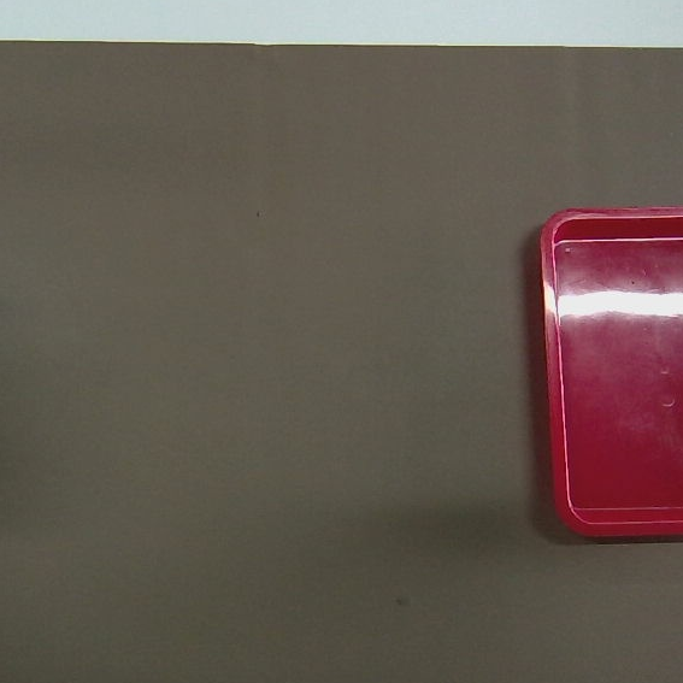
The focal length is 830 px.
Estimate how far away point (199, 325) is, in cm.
86.6
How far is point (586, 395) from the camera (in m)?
0.849
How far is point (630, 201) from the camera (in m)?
0.878
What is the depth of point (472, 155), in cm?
88.4
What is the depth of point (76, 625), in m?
0.837
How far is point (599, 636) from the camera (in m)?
0.830
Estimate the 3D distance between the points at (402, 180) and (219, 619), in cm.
49.9
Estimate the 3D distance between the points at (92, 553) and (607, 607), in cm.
52.5
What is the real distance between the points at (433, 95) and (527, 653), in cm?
59.1
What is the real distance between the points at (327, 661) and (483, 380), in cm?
33.0
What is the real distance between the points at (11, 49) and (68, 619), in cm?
60.7
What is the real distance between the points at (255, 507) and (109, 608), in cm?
18.1
